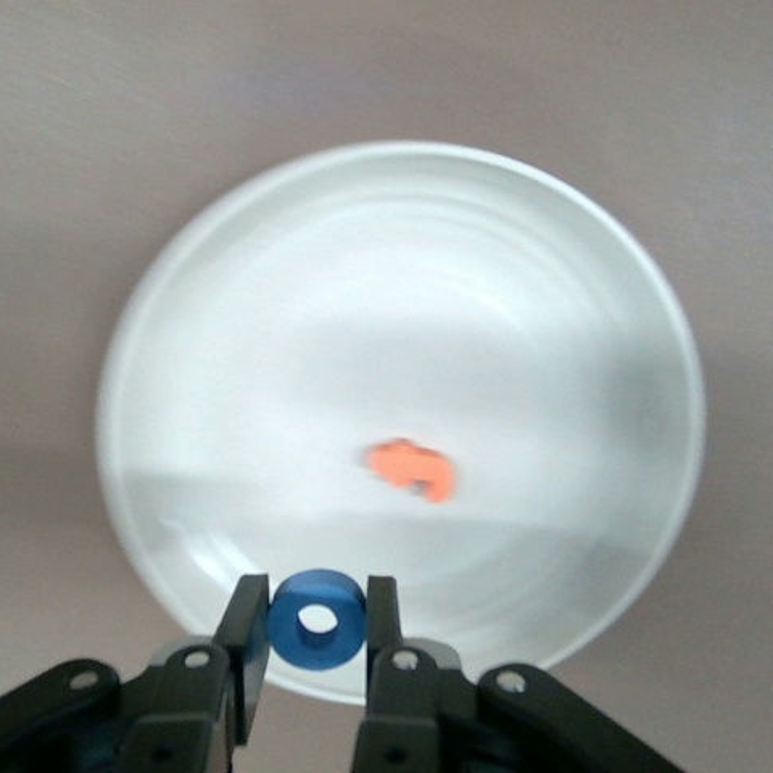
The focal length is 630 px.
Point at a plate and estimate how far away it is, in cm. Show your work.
Location: (406, 363)
Edge pixels: (108, 353), (701, 450)
Span in the image = √((701 − 108)² + (450 − 353)²) = 601 px
Real span ≈ 19.8 cm
Distance from the camera = focal length × real span / span in the image = 630 × 19.8 / 601 = 20.8 cm
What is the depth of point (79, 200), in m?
0.207
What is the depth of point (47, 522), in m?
0.237
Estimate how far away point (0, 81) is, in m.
0.197
